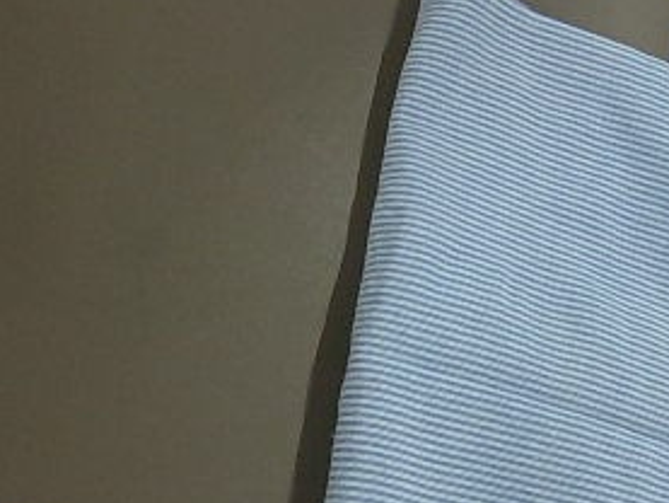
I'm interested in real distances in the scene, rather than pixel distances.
- the spot at pixel [175, 337] to the spot at pixel [206, 448] straight line: 32 millimetres
- closer one (the spot at pixel [206, 448], the spot at pixel [583, 264]): the spot at pixel [206, 448]
- farther target (the spot at pixel [636, 206], the spot at pixel [3, 216]): the spot at pixel [636, 206]
- the spot at pixel [375, 419] camera range: 331 millimetres
- camera depth of the spot at pixel [175, 337]: 322 millimetres
